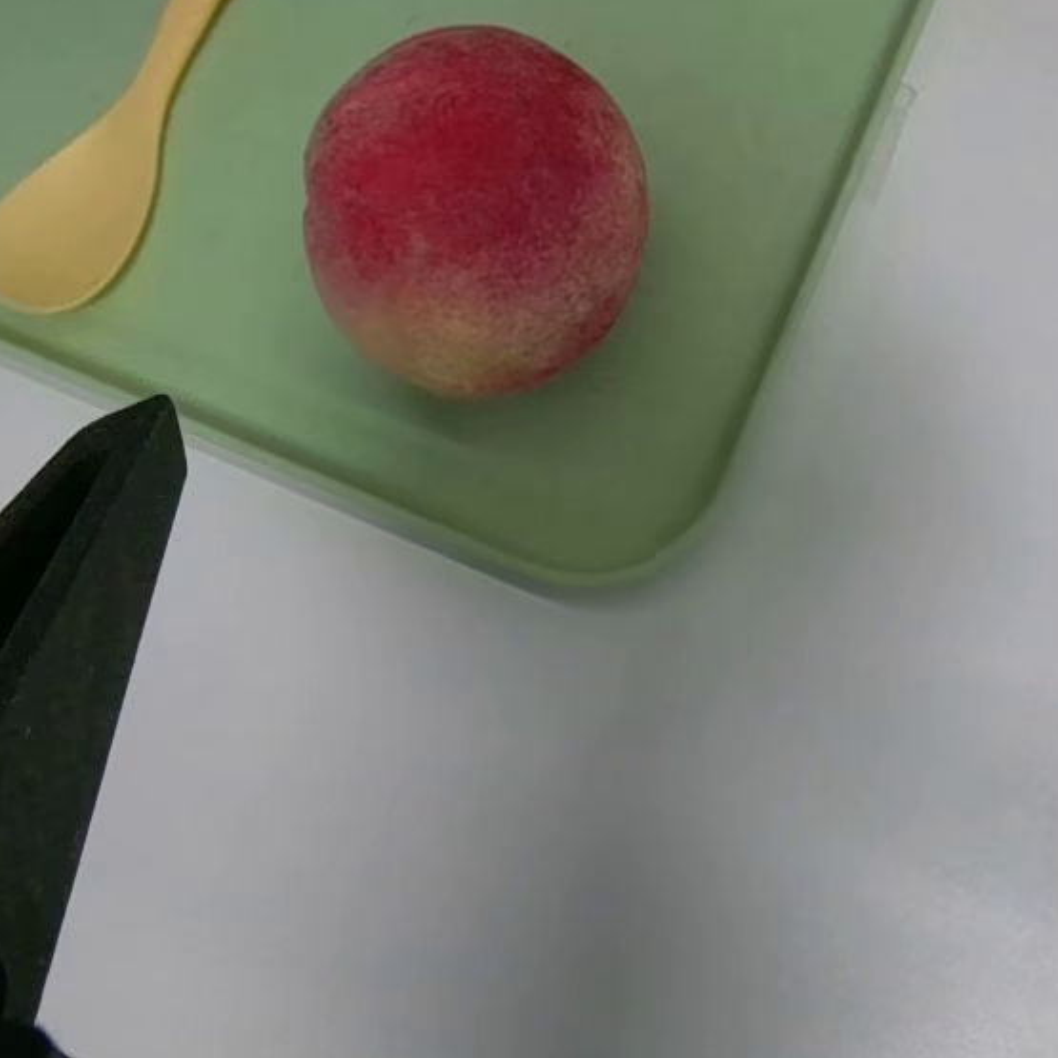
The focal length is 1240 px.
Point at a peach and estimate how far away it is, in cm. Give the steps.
Location: (473, 203)
Edges: (476, 25), (476, 397)
Apparent span = 397 − 25 = 372 px
Actual span ≈ 7.3 cm
Distance = focal length × actual span / apparent span = 1240 × 7.3 / 372 = 24.3 cm
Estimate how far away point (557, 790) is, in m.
0.274
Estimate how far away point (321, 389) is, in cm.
30.0
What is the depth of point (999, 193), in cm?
28.1
